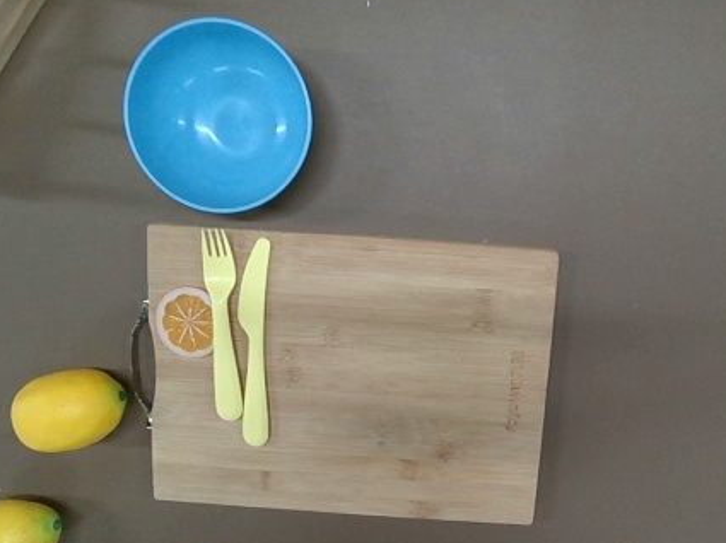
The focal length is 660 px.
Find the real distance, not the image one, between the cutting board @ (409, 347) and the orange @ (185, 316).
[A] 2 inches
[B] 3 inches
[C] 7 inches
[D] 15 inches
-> [C]
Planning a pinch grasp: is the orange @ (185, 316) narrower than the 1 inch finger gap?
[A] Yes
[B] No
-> [B]
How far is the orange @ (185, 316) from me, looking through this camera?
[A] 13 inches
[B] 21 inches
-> [B]
